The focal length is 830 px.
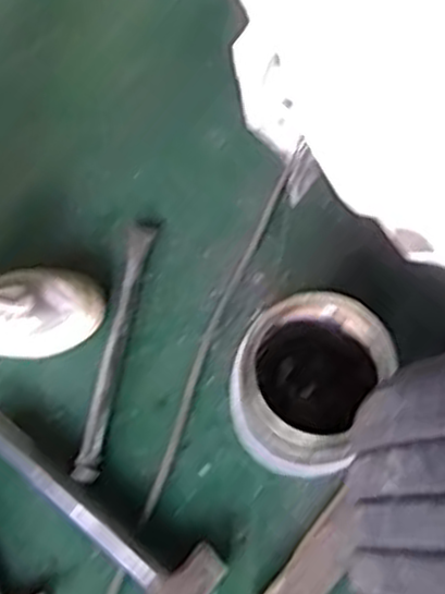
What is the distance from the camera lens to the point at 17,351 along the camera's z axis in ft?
3.37

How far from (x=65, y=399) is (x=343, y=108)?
74.2cm

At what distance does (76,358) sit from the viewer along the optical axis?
1.06 meters

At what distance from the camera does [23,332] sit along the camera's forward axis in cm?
100.8

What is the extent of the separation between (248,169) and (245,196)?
53 millimetres

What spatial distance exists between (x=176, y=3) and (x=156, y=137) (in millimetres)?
291

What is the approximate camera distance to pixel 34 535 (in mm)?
1018

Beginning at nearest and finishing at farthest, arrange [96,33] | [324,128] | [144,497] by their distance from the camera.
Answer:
[324,128] < [144,497] < [96,33]

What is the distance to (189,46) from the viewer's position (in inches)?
52.18

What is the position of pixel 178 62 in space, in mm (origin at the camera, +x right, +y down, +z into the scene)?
(-71, -379, 1310)

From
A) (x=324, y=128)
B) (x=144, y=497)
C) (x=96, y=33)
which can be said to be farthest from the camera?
(x=96, y=33)

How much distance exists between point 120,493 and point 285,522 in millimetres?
186

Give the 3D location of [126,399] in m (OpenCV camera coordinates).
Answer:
(-0.115, 0.117, 1.041)

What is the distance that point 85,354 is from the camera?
1060 mm

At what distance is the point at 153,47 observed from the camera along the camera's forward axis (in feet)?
4.34

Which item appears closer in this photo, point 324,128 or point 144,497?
point 324,128

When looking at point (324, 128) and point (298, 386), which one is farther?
point (298, 386)

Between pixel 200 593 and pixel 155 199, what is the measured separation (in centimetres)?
48.2

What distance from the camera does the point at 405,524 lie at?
56.0 cm

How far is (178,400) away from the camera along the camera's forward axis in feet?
3.42

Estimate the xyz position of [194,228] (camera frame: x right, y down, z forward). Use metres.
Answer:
(-0.038, -0.094, 1.116)

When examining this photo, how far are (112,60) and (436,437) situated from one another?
94.7 centimetres
